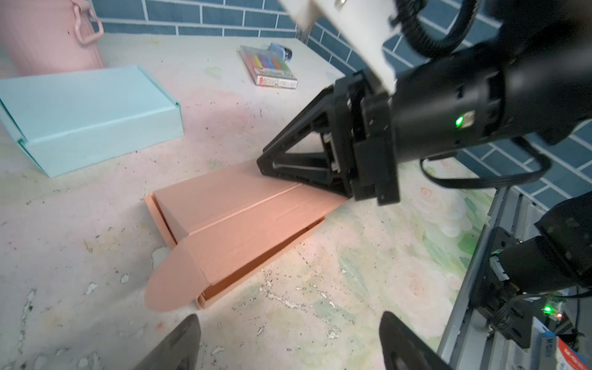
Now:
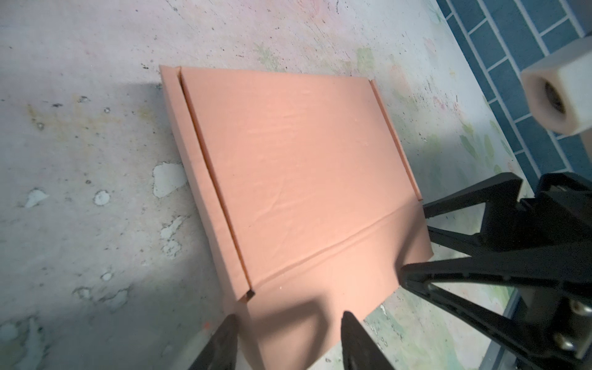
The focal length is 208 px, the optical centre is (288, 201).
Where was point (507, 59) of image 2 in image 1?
hidden
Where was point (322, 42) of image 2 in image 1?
[253, 140]
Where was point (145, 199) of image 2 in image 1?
[149, 273]
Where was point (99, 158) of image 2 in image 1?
[121, 257]
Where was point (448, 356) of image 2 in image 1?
hidden
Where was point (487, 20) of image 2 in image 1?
hidden
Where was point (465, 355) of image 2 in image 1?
[423, 325]
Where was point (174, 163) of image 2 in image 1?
[163, 247]
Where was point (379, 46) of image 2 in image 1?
hidden
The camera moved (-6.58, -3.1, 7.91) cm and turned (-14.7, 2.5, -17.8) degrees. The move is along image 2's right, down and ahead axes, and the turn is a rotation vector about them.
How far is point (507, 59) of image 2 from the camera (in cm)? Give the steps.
Same point in image 1: hidden, so can't triangulate
Depth by eye: about 45.9 cm
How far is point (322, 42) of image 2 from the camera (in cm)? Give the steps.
Same point in image 1: (253, 140)
Lens distortion: small, but non-square pixels can throw off triangulation
Depth by eye: about 23.0 cm
